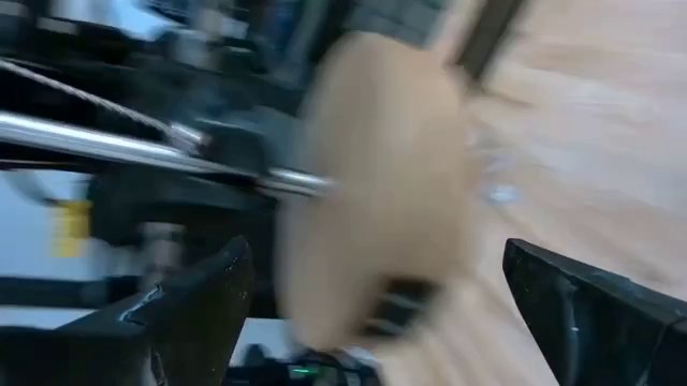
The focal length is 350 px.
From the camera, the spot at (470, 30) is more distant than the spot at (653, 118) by 0.234 meters.
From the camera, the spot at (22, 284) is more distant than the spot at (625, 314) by 0.418 meters.
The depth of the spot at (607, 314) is 0.068 meters.
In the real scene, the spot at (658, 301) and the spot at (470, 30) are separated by 0.594 meters, point to point.
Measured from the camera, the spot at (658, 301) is 0.065 meters away.
